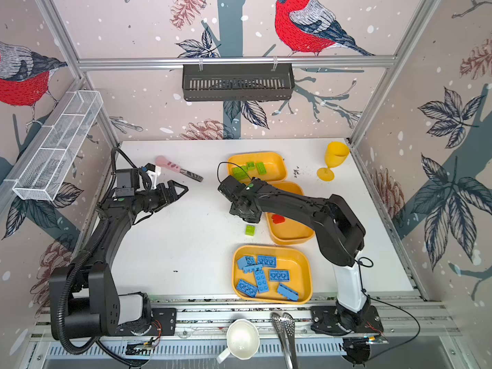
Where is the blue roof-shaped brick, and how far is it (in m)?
(243, 261), 0.831 m
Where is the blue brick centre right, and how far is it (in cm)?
(276, 275), 81.3 cm
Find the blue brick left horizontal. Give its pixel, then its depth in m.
(244, 286), 0.790 m
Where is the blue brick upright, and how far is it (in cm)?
(262, 285), 79.9 cm
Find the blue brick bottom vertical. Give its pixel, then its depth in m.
(250, 268), 0.823 m
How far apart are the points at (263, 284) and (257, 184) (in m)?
0.346
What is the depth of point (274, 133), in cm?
127.5
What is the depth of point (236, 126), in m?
1.237
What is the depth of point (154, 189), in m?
0.778
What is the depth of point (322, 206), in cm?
54.3
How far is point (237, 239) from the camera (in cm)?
92.1
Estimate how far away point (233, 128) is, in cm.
124.8
